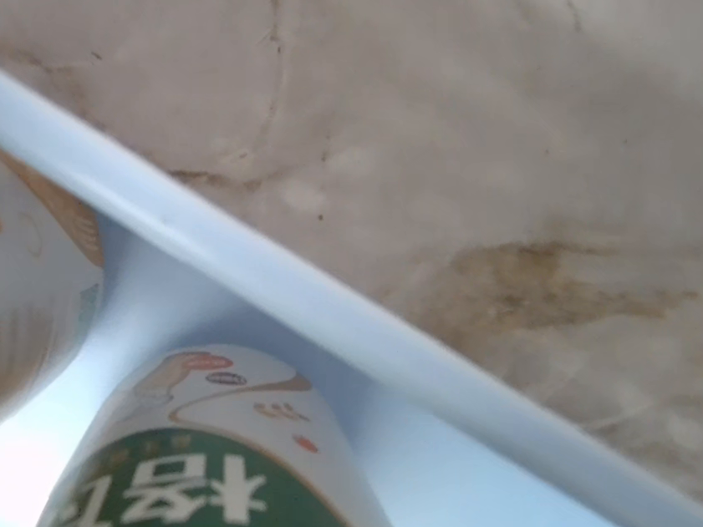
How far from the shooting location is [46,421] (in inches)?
5.15

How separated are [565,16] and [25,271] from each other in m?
0.126

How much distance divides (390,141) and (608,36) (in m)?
0.050

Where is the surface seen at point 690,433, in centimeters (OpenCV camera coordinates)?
(7.9, 4.0, 16.0)

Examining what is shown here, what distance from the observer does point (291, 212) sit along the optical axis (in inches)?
5.49

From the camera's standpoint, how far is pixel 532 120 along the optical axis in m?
0.147

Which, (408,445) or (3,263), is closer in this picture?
(3,263)

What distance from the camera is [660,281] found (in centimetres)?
15.5

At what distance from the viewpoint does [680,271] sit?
15.6cm

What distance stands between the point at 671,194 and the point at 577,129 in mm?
26

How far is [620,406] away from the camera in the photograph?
0.515 feet

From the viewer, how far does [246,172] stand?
13.7 cm

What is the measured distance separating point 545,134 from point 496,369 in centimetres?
5.2

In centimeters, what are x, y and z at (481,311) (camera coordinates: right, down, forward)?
(2.9, 1.2, 14.9)

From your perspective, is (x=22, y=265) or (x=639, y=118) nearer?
(x=22, y=265)

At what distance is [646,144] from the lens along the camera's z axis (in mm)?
151

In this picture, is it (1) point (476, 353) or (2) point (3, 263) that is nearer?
(2) point (3, 263)

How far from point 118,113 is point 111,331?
0.050 m

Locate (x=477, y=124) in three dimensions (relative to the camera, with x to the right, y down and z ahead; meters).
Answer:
(0.026, -0.029, 0.145)

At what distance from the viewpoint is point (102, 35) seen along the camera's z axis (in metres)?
0.128

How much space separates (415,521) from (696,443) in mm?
70
